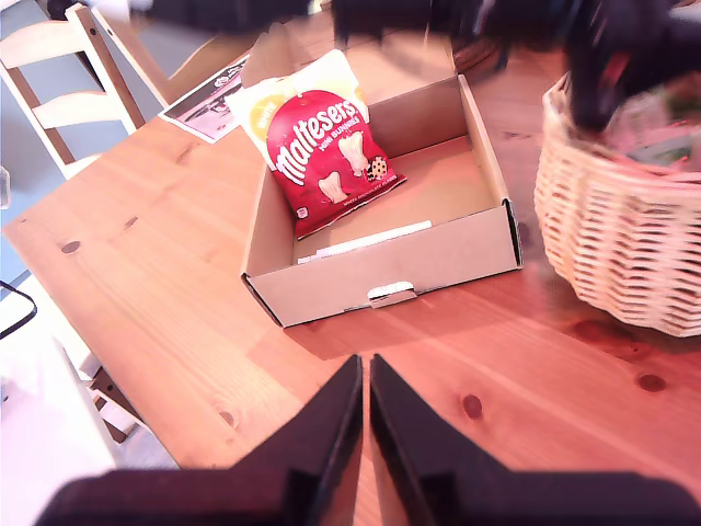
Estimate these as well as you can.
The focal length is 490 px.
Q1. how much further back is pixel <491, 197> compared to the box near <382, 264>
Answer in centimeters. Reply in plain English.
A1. Pixel <491, 197> sits 8cm further back.

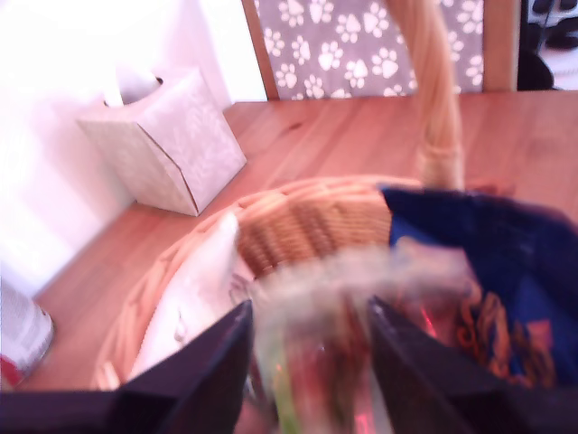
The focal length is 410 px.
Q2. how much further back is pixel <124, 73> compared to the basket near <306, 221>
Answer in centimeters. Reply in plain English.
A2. Pixel <124, 73> sits 19cm further back.

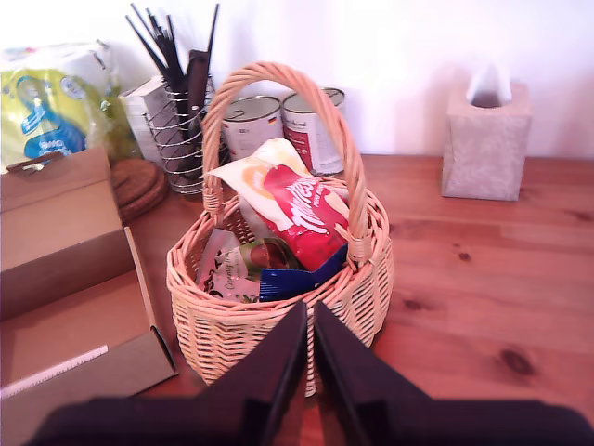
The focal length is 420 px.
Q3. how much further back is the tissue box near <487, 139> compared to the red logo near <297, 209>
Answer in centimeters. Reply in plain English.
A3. The tissue box near <487, 139> sits 18cm further back.

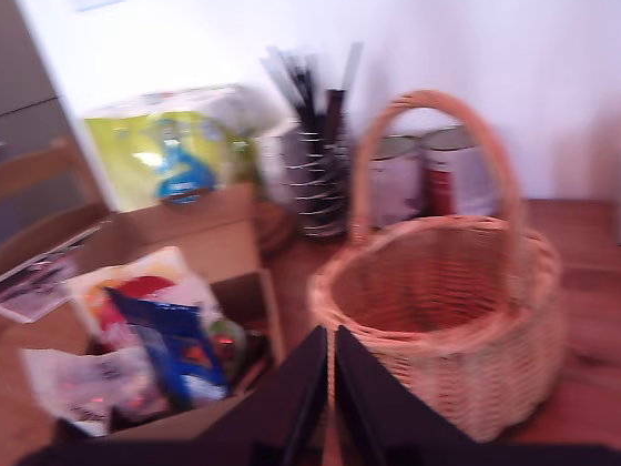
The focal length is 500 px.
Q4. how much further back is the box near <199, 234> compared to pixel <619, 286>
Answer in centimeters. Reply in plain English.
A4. The box near <199, 234> sits 22cm further back.

